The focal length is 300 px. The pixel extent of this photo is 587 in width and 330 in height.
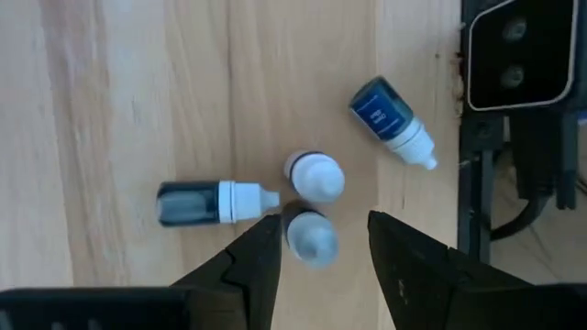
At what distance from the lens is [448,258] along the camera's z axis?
69mm

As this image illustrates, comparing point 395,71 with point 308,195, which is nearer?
point 308,195

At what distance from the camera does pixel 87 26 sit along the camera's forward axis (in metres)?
0.119

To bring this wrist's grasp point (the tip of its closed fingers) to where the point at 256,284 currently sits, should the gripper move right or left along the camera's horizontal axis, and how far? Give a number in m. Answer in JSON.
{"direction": "left", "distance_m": 0.019}

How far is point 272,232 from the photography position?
0.284 ft

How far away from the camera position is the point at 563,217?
0.166m

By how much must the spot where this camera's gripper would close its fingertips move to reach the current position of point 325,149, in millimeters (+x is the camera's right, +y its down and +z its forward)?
(4, -28, 30)

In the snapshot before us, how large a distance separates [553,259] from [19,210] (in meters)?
0.268

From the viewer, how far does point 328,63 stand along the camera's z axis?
0.135m

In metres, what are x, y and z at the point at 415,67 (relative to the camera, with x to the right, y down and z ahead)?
(0.057, -0.048, 0.142)

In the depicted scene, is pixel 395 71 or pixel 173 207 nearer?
pixel 173 207

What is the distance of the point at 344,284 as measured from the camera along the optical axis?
0.148 m

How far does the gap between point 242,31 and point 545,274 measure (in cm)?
20.9

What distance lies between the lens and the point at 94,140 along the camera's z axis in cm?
12.4

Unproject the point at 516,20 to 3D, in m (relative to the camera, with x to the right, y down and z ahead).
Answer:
(0.086, -0.057, 0.114)

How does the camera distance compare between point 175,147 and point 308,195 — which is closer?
point 308,195

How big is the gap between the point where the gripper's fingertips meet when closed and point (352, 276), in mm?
55

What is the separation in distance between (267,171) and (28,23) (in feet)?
0.363

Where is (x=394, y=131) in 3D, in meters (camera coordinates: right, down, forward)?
(0.042, -0.016, 0.126)

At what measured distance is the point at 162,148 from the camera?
0.128 meters

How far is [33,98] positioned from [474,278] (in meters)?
0.162

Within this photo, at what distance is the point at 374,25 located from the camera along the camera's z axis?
137 millimetres

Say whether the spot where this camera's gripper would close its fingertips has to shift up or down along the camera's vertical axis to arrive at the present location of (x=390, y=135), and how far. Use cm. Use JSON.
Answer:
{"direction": "up", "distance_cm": 3.3}

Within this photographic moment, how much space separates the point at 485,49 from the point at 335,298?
134 mm
